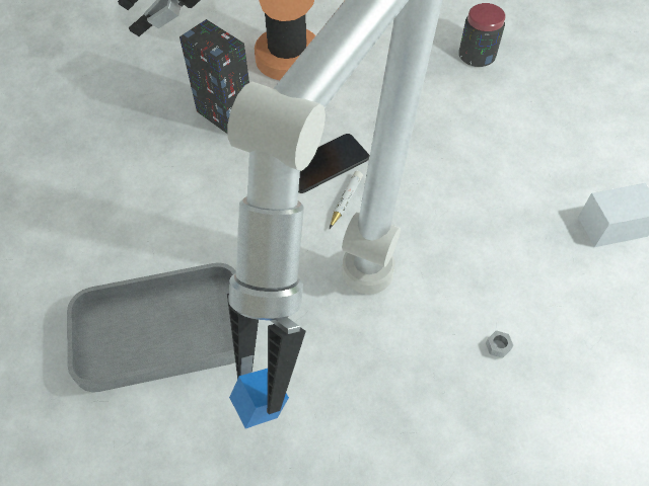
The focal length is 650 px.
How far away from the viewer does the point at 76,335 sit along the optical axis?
95.3 cm

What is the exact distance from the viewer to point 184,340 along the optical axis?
3.133 ft

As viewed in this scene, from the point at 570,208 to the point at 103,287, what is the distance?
0.764 meters

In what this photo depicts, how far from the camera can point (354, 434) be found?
882mm

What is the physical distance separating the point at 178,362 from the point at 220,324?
92 millimetres

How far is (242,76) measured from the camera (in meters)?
1.108

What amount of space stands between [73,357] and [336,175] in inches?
20.33

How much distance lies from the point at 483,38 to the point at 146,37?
2.223 feet

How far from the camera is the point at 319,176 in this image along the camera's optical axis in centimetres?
111.9

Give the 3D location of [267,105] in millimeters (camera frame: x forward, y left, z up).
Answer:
(547, 49, 116)

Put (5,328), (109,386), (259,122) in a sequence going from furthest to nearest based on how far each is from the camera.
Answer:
1. (5,328)
2. (109,386)
3. (259,122)

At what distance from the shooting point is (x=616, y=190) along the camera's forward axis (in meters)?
1.028

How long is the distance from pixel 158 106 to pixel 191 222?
0.285m

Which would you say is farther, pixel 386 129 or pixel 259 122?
pixel 386 129

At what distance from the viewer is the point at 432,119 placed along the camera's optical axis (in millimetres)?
1203

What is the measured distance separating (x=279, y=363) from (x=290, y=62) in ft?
2.570

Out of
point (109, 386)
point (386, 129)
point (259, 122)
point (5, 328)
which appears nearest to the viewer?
point (259, 122)

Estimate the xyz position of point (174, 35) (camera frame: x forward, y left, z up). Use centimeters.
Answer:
(133.8, 31.2, 43.1)

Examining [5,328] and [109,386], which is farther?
[5,328]

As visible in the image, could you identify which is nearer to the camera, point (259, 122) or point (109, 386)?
point (259, 122)

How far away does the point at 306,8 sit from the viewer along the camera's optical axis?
44.89 inches

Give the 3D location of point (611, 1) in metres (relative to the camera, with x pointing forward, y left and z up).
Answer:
(1.388, -0.606, 0.511)

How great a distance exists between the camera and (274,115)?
0.544m
